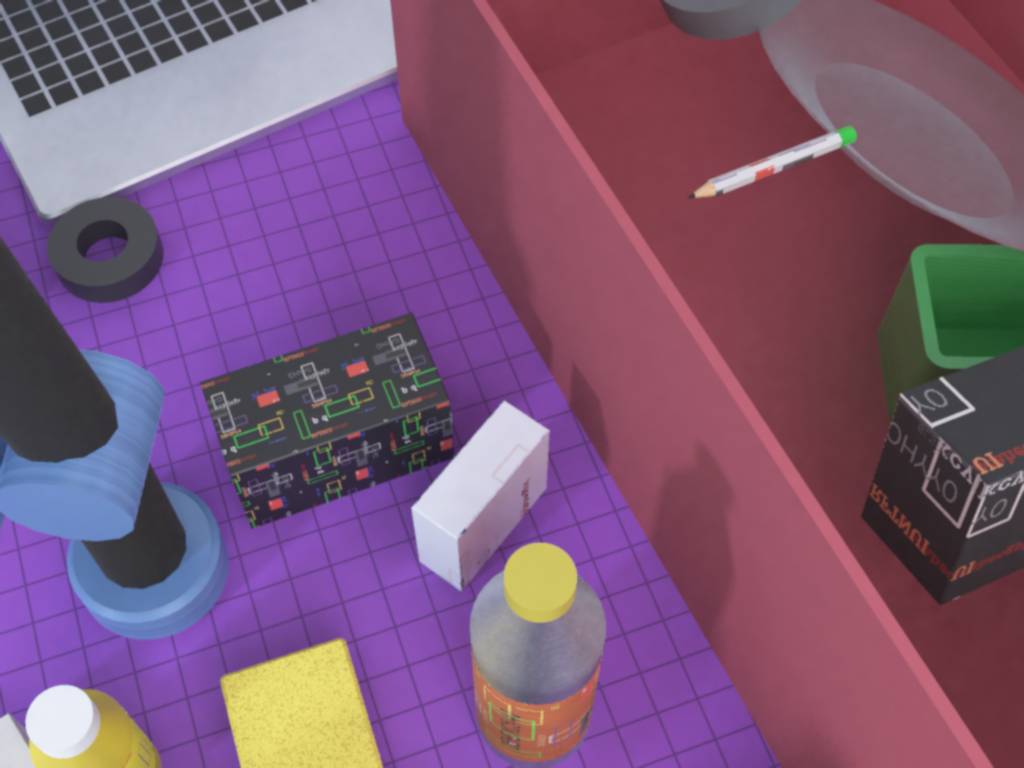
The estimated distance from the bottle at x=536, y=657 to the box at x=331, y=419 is 21.0 cm.
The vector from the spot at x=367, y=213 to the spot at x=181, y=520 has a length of 25.0 cm.
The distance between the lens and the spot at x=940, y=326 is 83.8 cm.
